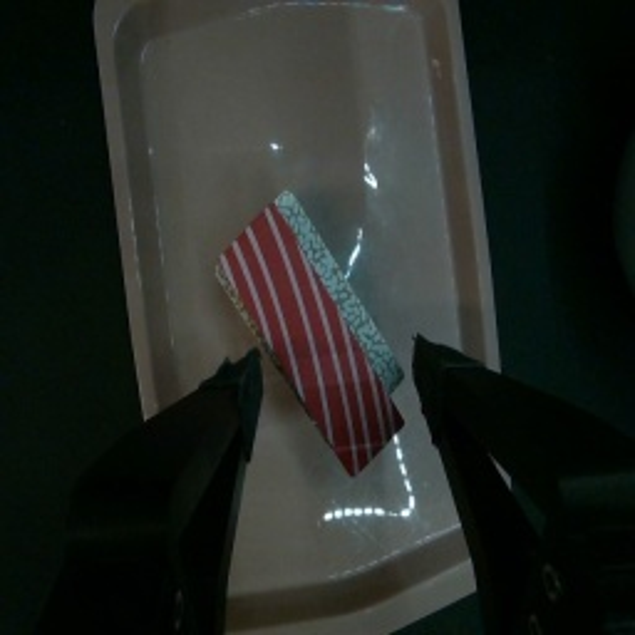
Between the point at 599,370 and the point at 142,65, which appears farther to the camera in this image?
the point at 599,370

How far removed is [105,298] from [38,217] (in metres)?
0.039

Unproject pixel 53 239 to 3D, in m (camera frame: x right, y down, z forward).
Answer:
(-0.118, -0.025, 0.172)

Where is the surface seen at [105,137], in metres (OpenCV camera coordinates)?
(-0.097, -0.061, 0.176)

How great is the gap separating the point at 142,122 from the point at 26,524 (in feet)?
0.467

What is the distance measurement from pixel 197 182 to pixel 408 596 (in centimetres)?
18.2

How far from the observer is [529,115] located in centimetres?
21.0

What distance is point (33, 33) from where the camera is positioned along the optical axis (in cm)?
17.2

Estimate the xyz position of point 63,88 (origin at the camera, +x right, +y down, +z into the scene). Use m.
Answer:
(-0.115, -0.077, 0.173)

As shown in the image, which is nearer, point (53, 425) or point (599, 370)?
point (53, 425)

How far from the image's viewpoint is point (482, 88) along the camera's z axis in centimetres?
20.6

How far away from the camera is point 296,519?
0.186 meters

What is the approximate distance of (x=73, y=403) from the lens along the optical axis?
0.172 m

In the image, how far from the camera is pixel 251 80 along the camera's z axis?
0.185 meters

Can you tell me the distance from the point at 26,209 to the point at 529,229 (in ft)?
0.807

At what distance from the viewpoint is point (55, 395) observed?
17.1cm

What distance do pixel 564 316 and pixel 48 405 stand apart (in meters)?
0.259

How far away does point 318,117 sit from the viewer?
19.0cm

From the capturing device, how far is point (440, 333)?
0.199m

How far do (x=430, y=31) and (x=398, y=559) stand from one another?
201 millimetres
